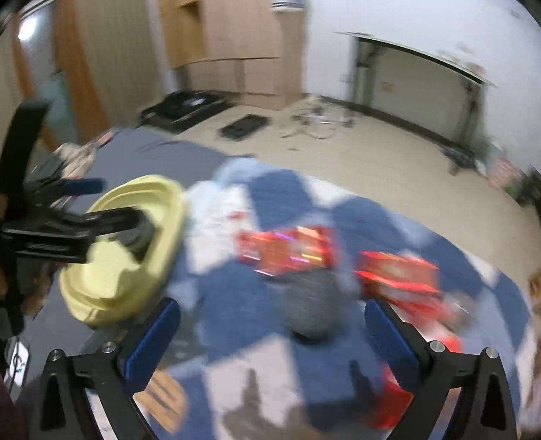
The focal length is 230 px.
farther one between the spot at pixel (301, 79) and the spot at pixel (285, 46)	the spot at pixel (301, 79)
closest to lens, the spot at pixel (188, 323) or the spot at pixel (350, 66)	the spot at pixel (188, 323)
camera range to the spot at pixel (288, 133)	1.40 meters
